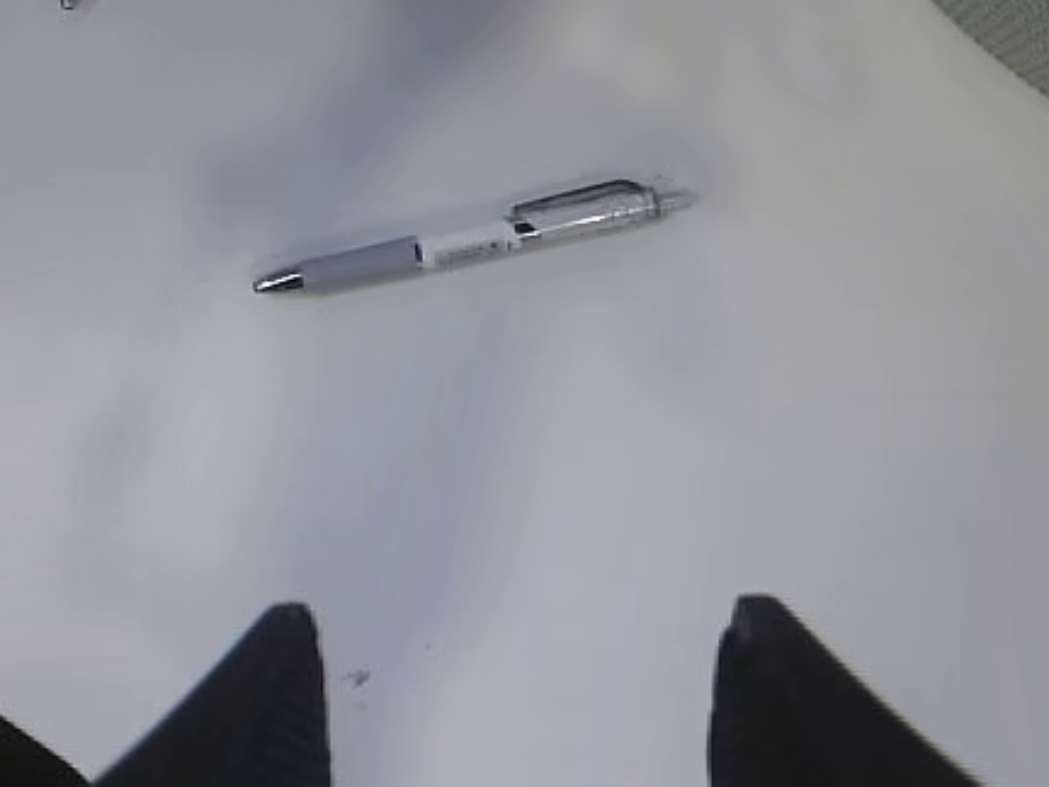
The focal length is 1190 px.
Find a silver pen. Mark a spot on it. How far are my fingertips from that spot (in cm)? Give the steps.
Where the fingertips would meet: at (515, 633), depth ≈ 12.1 cm
Silver pen: at (615, 205), depth ≈ 40.2 cm
Forward = object depth - fingertip depth = 40.2 - 12.1 = 28.1 cm
Right of the fingertips ≈ 3.1 cm
Down from the fingertips ≈ -8.6 cm
Total distance = sqrt(forward^2 + right^2 + down^2) = sqrt(28.1^2 + 3.1^2 + (-8.6)^2) = 29.5 cm
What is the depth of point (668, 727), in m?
0.392
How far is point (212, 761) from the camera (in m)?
0.087
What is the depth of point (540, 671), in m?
0.390
